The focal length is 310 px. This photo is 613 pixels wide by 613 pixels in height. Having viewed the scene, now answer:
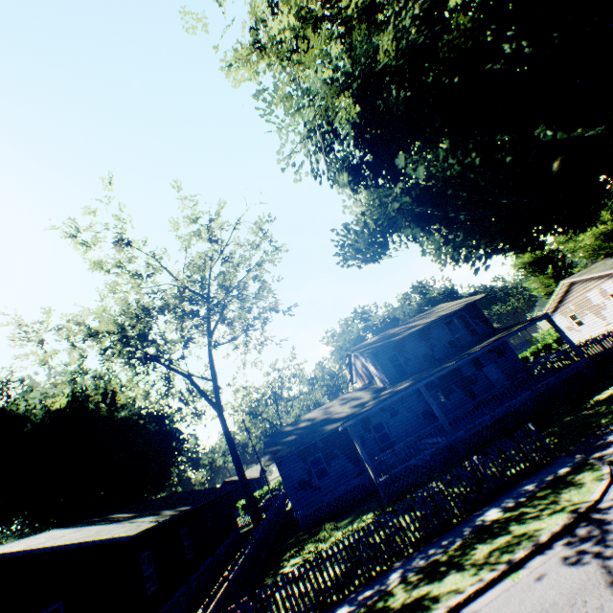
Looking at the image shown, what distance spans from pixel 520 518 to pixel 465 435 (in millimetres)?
9874

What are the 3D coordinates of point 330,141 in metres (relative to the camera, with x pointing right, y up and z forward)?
(1.40, 9.49, 17.61)

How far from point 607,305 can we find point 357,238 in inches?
992

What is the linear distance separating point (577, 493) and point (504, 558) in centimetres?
280

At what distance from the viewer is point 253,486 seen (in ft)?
210

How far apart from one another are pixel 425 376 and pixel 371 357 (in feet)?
21.3

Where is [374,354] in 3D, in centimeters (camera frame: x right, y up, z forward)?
(537, -384, 2436)

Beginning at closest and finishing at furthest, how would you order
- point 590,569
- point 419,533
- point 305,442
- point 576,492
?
point 590,569
point 576,492
point 419,533
point 305,442

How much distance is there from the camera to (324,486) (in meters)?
20.6

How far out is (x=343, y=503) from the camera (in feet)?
66.4

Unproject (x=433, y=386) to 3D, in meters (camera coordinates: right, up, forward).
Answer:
(9.63, -6.07, 23.27)

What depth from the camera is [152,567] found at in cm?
1512

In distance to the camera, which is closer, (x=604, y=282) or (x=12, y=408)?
(x=604, y=282)

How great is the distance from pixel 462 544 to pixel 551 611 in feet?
11.3

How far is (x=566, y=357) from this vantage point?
19078 millimetres

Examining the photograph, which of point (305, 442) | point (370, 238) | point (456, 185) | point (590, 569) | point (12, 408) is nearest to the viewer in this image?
point (590, 569)

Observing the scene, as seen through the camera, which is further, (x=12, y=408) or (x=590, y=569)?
(x=12, y=408)

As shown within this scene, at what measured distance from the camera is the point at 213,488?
30.6 m

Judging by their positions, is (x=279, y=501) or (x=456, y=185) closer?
(x=456, y=185)

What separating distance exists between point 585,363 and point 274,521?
2474 centimetres

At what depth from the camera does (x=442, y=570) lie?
7.77 m

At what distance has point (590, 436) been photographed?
11.0 meters

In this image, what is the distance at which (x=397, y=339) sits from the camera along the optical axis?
77.4 ft
